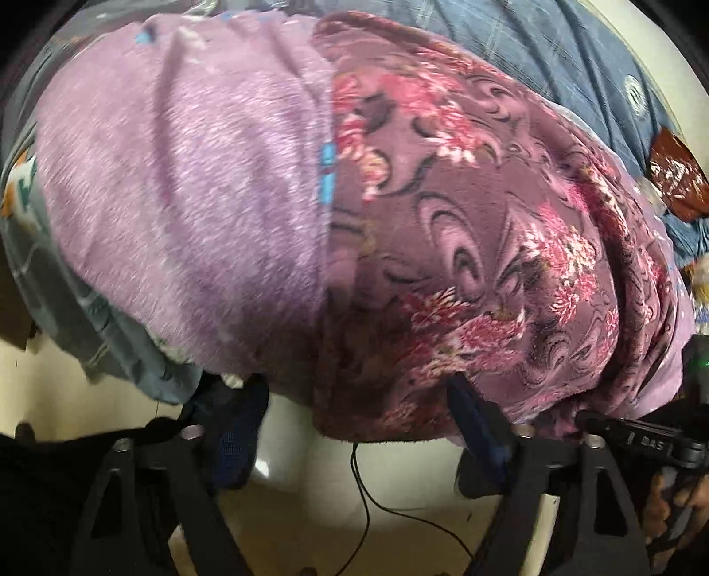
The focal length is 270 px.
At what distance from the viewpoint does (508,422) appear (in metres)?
0.076

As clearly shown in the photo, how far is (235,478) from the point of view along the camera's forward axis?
0.063 metres

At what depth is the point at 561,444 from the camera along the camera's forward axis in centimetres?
6.1

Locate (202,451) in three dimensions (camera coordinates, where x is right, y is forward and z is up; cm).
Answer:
(-4.6, 6.2, -4.4)

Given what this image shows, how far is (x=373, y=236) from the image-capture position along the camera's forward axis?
0.275 feet

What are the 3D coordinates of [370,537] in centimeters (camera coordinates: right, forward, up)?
(0.9, 14.9, -17.7)

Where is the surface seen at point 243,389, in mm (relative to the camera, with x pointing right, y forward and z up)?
(-45, 98, -34)

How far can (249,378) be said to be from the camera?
0.104 meters

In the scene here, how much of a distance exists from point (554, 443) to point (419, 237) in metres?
0.081

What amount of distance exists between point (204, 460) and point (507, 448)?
3.50 inches

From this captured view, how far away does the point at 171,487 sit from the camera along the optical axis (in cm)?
4.5

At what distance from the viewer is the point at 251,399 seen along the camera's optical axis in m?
0.095

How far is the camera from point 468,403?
0.297ft

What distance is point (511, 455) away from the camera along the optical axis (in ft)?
0.206
